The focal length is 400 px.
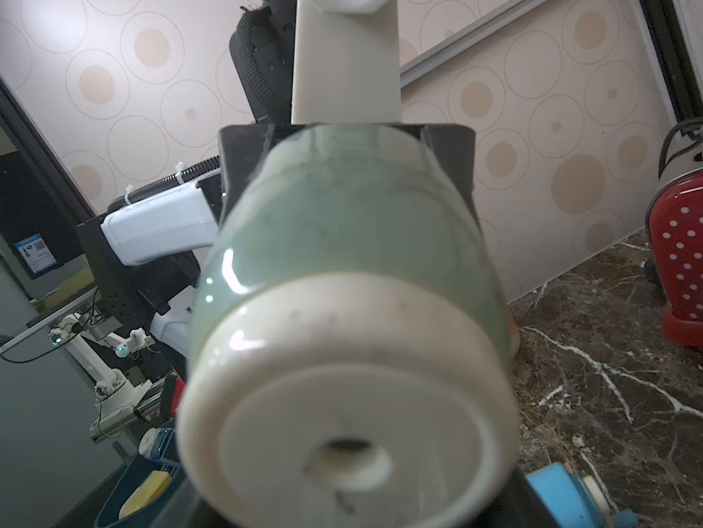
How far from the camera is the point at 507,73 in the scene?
68.3 centimetres

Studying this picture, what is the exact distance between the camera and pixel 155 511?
8.0 cm

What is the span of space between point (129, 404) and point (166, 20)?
107.3 centimetres

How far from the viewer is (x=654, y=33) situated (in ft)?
2.173

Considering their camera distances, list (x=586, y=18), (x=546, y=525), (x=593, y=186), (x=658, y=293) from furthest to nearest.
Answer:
(x=593, y=186), (x=586, y=18), (x=658, y=293), (x=546, y=525)

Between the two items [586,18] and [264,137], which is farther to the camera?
[586,18]

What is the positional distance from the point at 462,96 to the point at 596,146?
0.887 feet

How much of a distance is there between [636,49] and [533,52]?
187 mm

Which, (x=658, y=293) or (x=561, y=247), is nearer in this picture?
(x=658, y=293)

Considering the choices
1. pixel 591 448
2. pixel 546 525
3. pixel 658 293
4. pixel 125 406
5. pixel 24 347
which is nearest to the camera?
pixel 546 525

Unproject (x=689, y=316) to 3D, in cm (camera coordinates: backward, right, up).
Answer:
(-43.8, 37.0, -5.3)

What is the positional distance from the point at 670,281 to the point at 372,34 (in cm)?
45.1

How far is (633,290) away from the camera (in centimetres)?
58.5

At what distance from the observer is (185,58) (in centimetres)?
65.3

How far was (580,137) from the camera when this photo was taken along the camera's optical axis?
2.367 feet

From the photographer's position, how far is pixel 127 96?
0.666 meters

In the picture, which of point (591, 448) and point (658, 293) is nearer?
point (591, 448)

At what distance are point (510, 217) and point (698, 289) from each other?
361mm

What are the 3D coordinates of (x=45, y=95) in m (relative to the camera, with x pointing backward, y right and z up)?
(-0.660, -0.513, 0.264)

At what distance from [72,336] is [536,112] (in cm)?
109.5

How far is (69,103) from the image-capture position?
26.20 inches

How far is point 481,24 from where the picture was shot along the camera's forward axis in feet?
2.095

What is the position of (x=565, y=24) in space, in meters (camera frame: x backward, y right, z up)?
(-0.664, 0.368, 0.386)
